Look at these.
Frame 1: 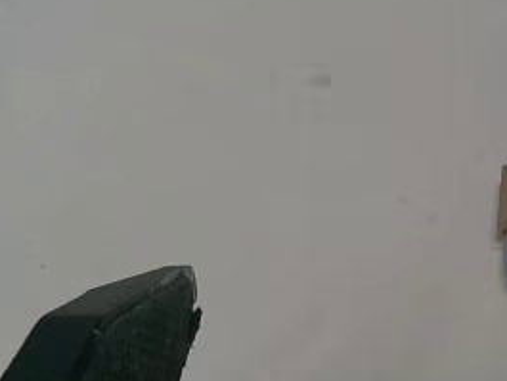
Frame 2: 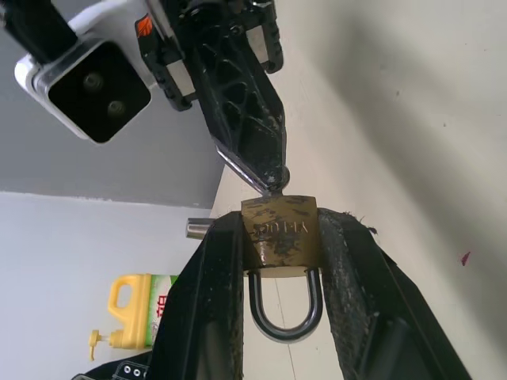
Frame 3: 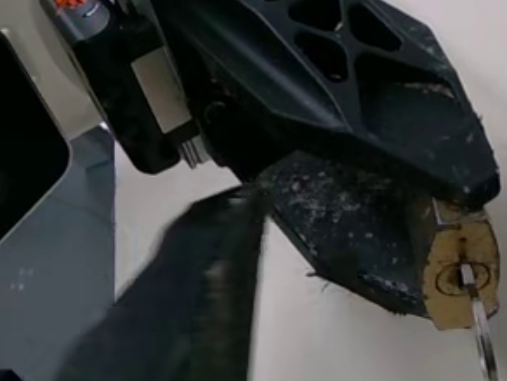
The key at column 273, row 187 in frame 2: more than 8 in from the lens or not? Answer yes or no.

no

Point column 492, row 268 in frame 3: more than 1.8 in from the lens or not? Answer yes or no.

yes

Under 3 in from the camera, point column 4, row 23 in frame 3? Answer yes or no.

no

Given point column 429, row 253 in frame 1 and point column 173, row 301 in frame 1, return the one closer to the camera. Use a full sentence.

Measured from the camera, the closer of point column 429, row 253 in frame 1 and point column 173, row 301 in frame 1 is point column 173, row 301 in frame 1.

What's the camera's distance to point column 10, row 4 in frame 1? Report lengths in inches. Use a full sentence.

Seen from the camera, point column 10, row 4 in frame 1 lies at a depth of 13.6 in.

